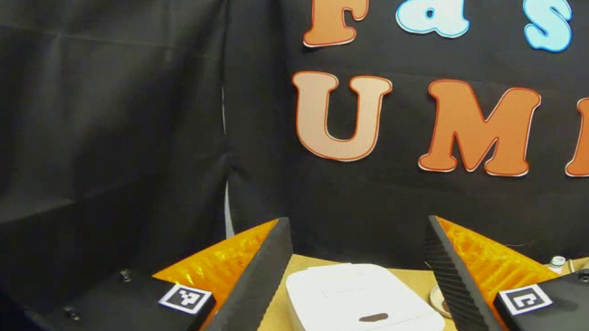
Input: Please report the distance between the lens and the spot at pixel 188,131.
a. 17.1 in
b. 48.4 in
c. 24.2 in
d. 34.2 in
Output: d.
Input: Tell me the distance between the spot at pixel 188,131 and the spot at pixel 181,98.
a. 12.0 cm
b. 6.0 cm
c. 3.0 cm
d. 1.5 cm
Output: a.
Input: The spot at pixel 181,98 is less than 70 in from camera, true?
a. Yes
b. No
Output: a.
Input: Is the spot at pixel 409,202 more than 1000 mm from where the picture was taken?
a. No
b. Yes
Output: a.
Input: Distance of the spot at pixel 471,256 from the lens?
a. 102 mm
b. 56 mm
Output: a.
